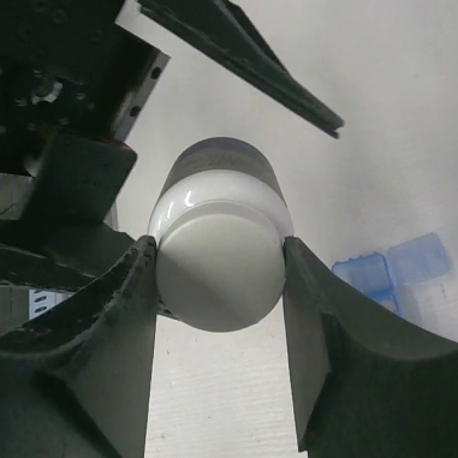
Operator: How wide do my fingers need to spread to hold the white plastic bottle located at (221, 224)? A rough figure will do.
Robot: It's about 2 inches across.
Operator: Please report the distance between the lens and the white plastic bottle located at (221, 224). A rough figure will do.
Robot: About 5 inches.
